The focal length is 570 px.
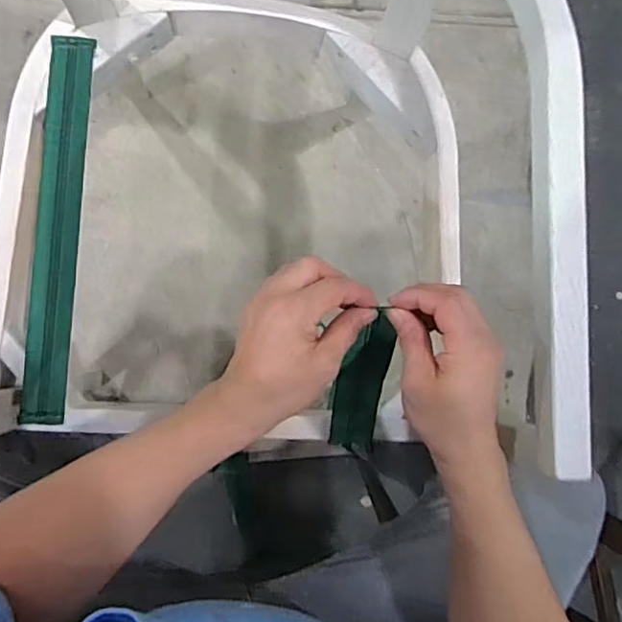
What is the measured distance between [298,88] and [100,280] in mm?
505

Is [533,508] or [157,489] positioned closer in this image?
[157,489]

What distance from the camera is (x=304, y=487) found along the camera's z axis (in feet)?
3.426

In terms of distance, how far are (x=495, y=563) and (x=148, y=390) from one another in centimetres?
73.1

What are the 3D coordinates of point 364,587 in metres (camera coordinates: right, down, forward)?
(0.050, 0.259, 0.539)

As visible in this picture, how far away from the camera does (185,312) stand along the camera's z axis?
1025mm

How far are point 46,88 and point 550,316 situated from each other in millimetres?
542

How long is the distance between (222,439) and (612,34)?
1.098 metres

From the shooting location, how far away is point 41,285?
585 mm

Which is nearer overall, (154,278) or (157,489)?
(157,489)

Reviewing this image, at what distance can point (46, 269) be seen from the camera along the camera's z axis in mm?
585

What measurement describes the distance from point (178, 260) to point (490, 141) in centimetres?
61.7

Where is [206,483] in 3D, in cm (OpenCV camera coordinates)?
(-18.8, 31.0, 102.3)

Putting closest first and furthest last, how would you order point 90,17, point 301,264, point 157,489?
point 157,489
point 301,264
point 90,17

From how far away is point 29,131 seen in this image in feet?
1.932

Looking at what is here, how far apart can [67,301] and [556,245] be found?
1.535 ft

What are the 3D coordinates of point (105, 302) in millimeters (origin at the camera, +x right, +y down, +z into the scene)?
(-360, -15, 990)

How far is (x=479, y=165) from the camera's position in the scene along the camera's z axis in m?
1.076

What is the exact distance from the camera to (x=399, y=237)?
1063 millimetres

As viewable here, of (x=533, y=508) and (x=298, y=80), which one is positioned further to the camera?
(x=298, y=80)

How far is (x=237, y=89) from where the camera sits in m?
1.026

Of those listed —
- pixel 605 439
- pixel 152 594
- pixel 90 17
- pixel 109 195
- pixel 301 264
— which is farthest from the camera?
pixel 605 439

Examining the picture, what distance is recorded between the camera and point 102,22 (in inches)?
23.45
